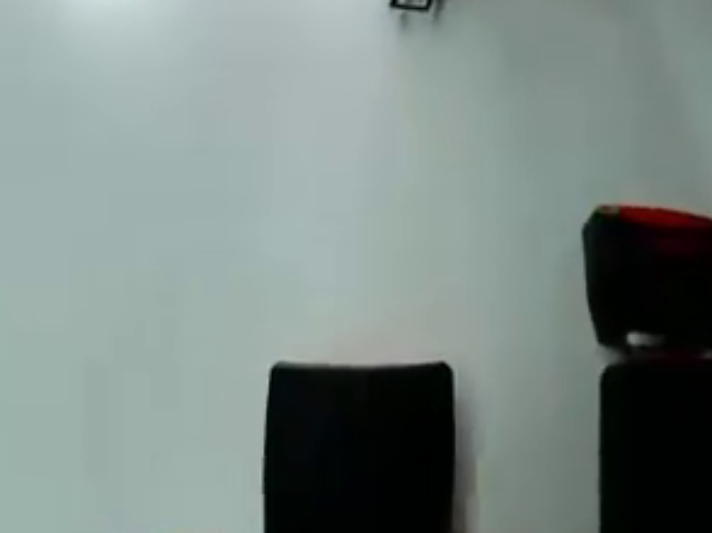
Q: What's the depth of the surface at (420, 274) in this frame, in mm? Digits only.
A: 176
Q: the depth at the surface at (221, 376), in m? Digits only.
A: 0.165
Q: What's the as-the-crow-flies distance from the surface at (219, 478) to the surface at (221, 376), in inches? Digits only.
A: 1.3
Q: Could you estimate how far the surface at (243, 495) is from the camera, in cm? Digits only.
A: 14.5
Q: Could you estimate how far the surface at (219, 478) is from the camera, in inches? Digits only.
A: 5.8
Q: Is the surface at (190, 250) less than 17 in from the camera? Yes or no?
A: yes
